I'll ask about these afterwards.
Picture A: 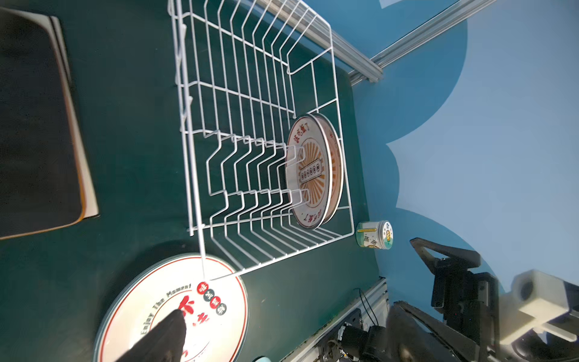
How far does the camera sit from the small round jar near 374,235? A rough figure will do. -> 0.63 m from the camera.
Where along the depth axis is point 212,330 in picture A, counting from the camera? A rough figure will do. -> Around 0.33 m.
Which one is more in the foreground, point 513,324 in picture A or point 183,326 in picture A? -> Point 183,326 in picture A is closer.
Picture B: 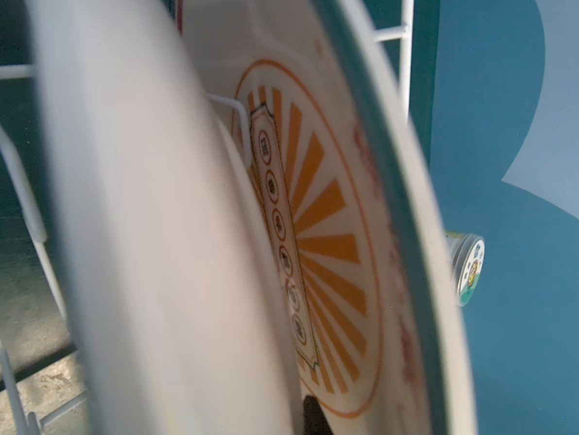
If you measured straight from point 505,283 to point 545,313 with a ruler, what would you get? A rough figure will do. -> 0.06 m or so.
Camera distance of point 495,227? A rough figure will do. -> Point 495,227 sits about 0.51 m away.
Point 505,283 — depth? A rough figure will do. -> Somewhere near 0.53 m.
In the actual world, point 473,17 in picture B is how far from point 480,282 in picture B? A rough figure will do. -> It comes to 0.36 m.
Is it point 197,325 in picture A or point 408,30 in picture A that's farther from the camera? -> My answer is point 408,30 in picture A.
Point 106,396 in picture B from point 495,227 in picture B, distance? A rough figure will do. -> About 0.57 m.
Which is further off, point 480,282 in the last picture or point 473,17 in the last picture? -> The farther one is point 480,282 in the last picture.
